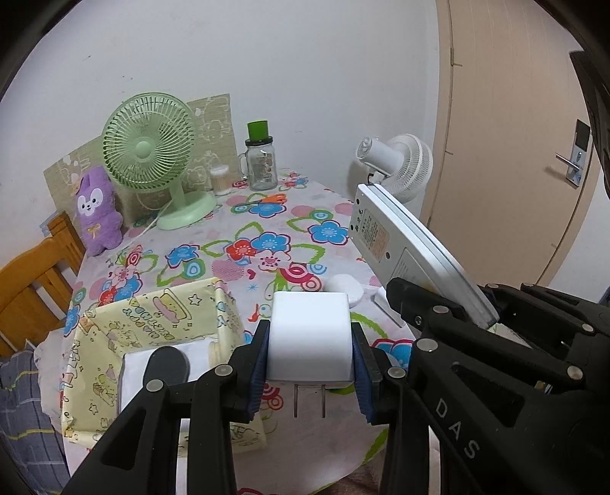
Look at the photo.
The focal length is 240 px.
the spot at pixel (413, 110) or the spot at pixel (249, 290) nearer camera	the spot at pixel (249, 290)
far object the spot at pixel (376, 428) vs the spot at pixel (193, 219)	the spot at pixel (193, 219)
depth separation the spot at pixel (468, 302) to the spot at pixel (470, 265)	1056 millimetres
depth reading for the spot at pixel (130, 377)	214 millimetres
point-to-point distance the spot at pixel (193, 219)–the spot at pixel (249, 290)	285 millimetres
